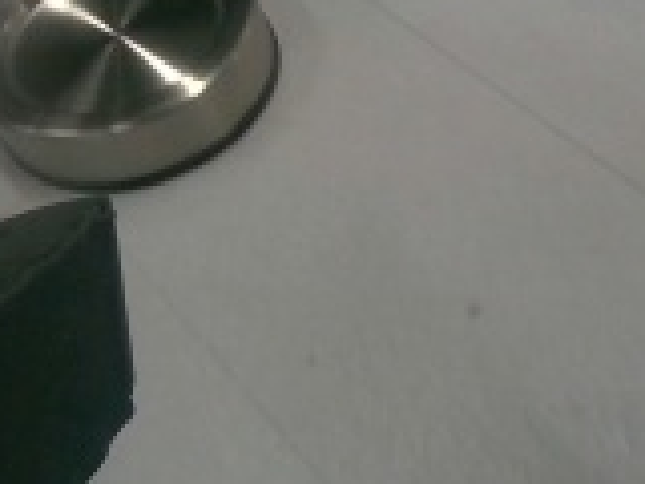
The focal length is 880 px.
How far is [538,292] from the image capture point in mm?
182

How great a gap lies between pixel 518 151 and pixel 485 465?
75mm

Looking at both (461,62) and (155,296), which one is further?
(461,62)

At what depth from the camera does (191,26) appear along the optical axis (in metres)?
0.219

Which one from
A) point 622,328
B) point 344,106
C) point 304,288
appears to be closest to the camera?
point 622,328

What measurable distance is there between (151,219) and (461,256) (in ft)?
0.241

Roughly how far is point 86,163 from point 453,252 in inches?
3.45

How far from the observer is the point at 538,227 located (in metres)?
0.191

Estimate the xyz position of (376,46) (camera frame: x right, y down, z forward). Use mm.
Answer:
(15, -52, 231)

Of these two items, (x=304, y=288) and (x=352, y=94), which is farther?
(x=352, y=94)

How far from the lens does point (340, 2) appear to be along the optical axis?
243 mm

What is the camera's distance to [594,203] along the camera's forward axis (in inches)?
7.52

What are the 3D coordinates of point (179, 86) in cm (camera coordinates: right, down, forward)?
(-3.2, -3.6, 20.9)

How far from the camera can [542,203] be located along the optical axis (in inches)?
7.63

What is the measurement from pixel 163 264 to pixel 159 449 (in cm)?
4.3

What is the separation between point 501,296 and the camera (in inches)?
7.23

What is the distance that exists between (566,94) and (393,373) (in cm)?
8.3

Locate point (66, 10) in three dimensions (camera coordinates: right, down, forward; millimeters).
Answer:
(-64, -59, 233)

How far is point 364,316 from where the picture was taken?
0.618 ft

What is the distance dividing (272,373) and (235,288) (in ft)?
0.075

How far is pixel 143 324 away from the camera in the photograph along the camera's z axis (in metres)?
0.199

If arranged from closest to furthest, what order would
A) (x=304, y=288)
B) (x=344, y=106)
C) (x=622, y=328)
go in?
(x=622, y=328)
(x=304, y=288)
(x=344, y=106)
